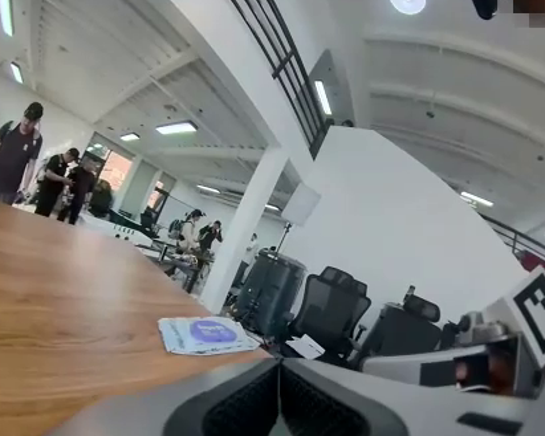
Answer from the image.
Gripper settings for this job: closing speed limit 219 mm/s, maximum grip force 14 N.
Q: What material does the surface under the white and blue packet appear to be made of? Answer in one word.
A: Wood
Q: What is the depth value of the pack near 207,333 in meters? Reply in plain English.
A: In this image, the depth of the pack near 207,333 is roughly 0.37 metres.
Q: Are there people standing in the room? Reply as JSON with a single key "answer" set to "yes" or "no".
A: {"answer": "yes"}
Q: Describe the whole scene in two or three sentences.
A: The view is tilted and shows a large, bright indoor workspace with white walls, ceiling lights and an upper level with a dark railing. A wooden surface with a small flat packet on it is in the foreground, with dark office chairs beyond it. Several people are standing in the background on the left.
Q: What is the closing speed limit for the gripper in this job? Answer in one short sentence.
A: The closing speed limit is 219 mm/s.
